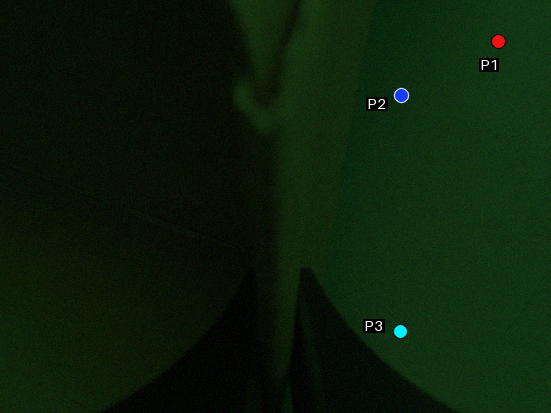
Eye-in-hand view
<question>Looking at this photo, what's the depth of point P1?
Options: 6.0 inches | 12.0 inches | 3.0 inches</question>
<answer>12.0 inches</answer>
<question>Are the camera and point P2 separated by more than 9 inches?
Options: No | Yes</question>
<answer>Yes</answer>
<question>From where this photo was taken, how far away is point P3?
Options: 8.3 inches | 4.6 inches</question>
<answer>8.3 inches</answer>
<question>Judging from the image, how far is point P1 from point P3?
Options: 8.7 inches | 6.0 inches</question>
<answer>8.7 inches</answer>
